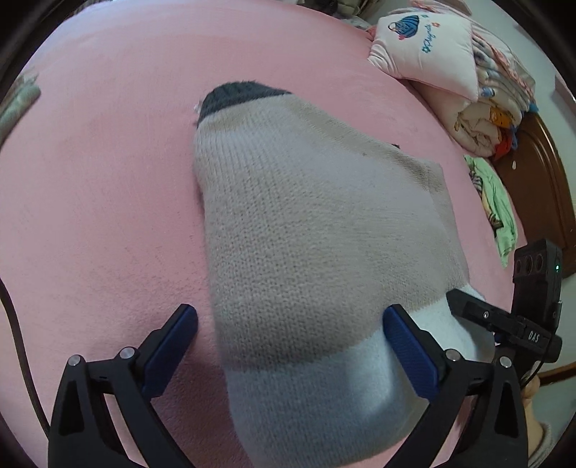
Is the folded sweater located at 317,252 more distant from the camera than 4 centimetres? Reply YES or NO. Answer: YES
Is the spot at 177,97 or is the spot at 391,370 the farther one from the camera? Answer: the spot at 177,97
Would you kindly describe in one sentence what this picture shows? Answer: A gripper with black jaws is at a bundled grey piece of fabric with a dark edge on a pink surface, with a white cushion and a pile of folded cloths in the background.
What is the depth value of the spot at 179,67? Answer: 16.7 centimetres
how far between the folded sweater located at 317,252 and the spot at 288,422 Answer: 6.8 centimetres
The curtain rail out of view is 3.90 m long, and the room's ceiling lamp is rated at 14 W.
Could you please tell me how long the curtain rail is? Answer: The curtain rail is 3.90 m long.
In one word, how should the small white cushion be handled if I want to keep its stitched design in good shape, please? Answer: Gently
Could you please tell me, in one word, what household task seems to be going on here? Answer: Folding
